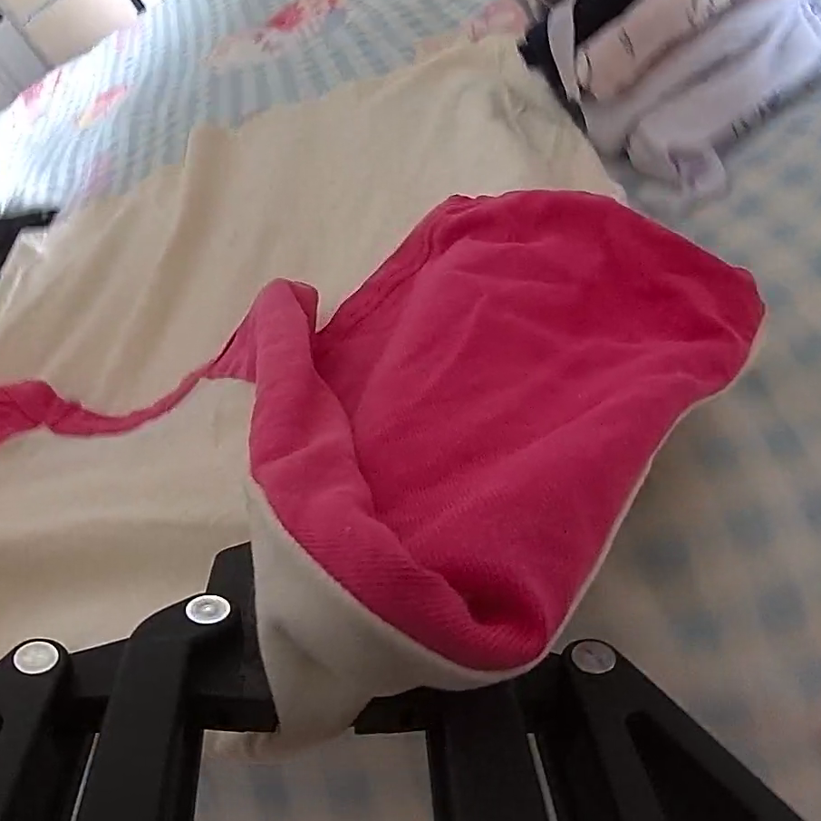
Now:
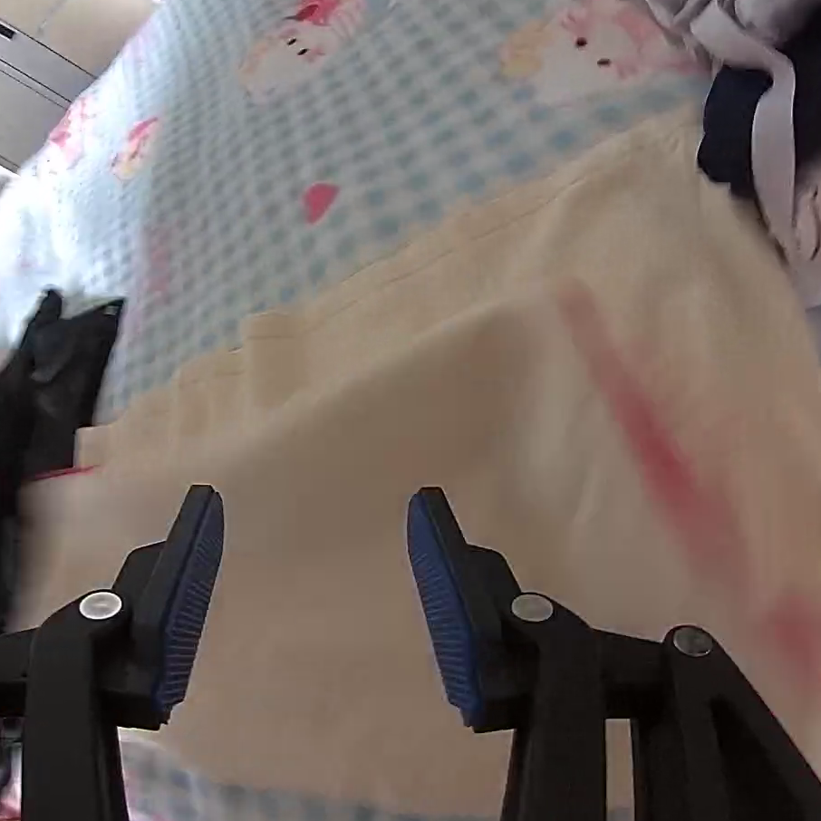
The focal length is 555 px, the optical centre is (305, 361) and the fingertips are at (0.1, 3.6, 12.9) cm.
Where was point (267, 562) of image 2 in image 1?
[137, 350]
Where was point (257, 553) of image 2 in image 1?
[133, 336]
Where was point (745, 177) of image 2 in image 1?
[545, 53]
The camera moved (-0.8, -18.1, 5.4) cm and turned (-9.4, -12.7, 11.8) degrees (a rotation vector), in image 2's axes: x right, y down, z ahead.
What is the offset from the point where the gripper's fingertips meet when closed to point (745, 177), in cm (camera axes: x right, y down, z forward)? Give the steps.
In image 1: (545, 53)
Lens distortion: too large to triangulate
Estimated depth ~ 14.5 cm
Right of the camera ~ 15.9 cm
Down from the camera ~ -6.6 cm
From the fingertips = (right, down, depth) - fingertips = (15.9, -6.6, 14.5) - (0.1, 3.6, 12.9) = (15.8, -10.2, 1.6) cm
Between the fingers? no
